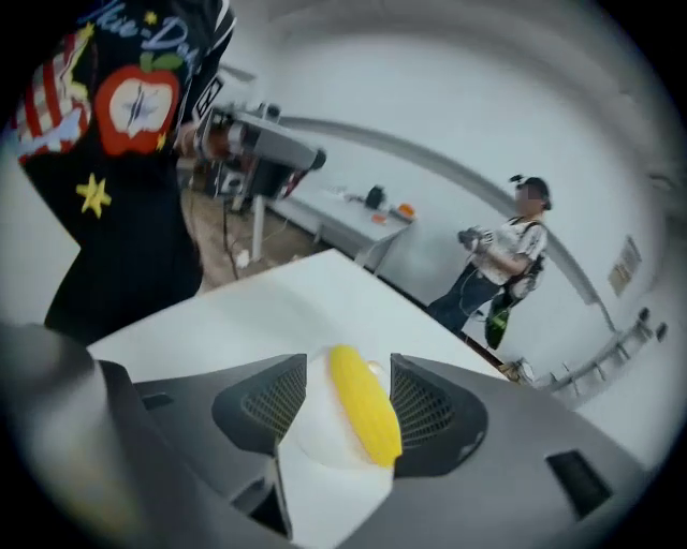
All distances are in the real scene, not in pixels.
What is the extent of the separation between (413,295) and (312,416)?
184.9 cm

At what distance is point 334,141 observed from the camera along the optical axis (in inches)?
59.48

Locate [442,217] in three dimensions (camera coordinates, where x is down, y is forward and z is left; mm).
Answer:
(-532, 1342, -925)

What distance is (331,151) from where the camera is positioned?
1.578m

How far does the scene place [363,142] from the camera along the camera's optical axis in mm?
1395

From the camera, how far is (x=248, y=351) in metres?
0.202

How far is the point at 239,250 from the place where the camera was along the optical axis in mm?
1390

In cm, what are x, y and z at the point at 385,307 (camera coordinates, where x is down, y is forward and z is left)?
(8.4, 39.1, -10.3)

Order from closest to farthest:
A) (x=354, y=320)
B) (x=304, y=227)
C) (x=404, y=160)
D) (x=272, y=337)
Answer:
(x=272, y=337) → (x=354, y=320) → (x=404, y=160) → (x=304, y=227)

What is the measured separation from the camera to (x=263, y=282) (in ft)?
1.014

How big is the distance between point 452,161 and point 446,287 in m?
1.239

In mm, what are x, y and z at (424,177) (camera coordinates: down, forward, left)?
(-891, 1282, -742)

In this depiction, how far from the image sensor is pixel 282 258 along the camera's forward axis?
5.155ft

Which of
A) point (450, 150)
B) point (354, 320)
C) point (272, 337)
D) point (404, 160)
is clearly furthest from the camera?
point (404, 160)

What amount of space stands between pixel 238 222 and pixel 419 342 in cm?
207.5

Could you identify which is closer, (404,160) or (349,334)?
(349,334)

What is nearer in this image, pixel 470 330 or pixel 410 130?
pixel 410 130

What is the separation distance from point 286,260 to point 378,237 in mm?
1087

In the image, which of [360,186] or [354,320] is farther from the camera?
[360,186]

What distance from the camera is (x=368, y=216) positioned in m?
1.119

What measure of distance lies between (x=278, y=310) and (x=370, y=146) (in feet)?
5.889

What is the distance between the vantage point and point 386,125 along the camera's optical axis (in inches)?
46.51

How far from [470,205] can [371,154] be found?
106.5 cm
